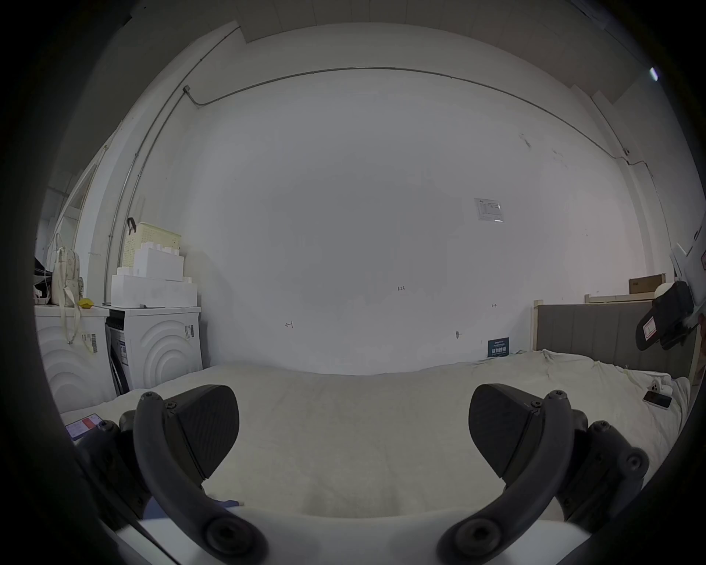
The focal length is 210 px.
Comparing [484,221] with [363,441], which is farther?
[484,221]

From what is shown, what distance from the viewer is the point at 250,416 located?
53.6 centimetres

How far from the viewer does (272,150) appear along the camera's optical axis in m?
1.282

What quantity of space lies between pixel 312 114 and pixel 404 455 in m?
2.051

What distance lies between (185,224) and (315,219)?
1114mm

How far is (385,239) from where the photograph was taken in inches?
46.51

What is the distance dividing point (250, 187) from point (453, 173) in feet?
4.641

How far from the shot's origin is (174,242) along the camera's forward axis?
42.20 inches

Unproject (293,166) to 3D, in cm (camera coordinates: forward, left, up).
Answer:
(125.6, 41.4, 80.1)

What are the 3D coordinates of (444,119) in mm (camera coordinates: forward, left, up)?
(1249, -741, 1335)

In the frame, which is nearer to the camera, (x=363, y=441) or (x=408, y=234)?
(x=363, y=441)

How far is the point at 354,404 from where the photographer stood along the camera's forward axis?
0.698m

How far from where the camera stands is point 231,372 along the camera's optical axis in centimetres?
92.7

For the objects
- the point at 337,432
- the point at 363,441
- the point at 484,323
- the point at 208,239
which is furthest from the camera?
the point at 208,239

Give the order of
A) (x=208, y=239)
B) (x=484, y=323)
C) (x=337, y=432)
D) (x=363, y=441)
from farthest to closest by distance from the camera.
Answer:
(x=208, y=239) > (x=484, y=323) > (x=337, y=432) > (x=363, y=441)

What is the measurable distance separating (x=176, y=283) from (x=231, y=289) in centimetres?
36.8

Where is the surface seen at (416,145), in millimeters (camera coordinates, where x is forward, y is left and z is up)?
(1231, -450, 978)

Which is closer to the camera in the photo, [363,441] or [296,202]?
[363,441]

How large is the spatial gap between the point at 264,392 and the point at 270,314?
52.2cm

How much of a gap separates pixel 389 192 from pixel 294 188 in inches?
24.08

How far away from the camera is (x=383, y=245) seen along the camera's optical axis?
1179mm

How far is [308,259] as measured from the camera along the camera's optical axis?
3.911 feet

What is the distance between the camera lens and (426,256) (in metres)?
1.162
